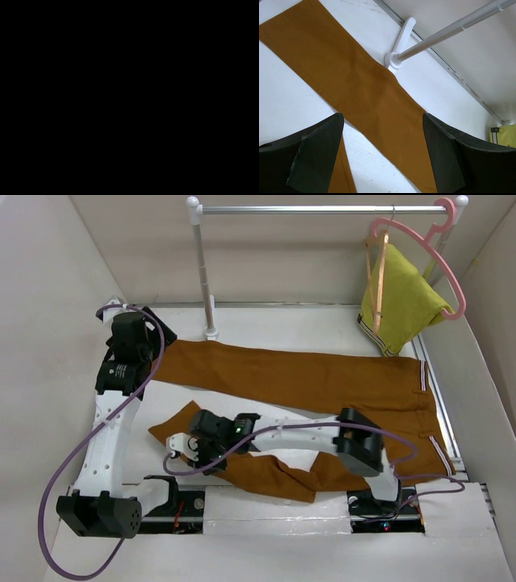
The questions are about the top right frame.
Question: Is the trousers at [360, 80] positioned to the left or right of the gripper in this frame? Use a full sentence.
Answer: The trousers at [360, 80] are positioned to the gripper's left.

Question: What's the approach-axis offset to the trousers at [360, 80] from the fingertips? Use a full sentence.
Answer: The forward distance from the fingertips along the gripper's axis to the trousers at [360, 80] is 9.4 in.

